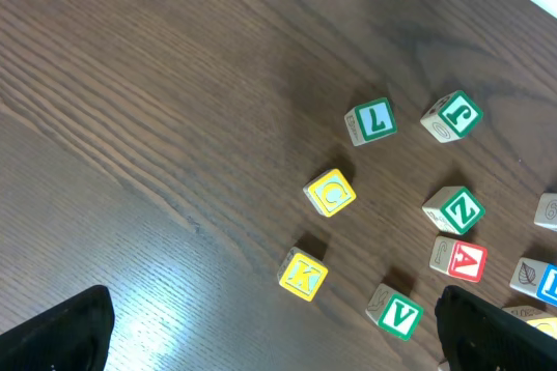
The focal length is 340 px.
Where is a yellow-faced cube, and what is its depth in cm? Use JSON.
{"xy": [328, 191], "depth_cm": 27.3}
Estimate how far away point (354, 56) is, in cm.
30.8
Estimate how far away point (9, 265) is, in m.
0.286
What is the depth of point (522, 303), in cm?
31.1
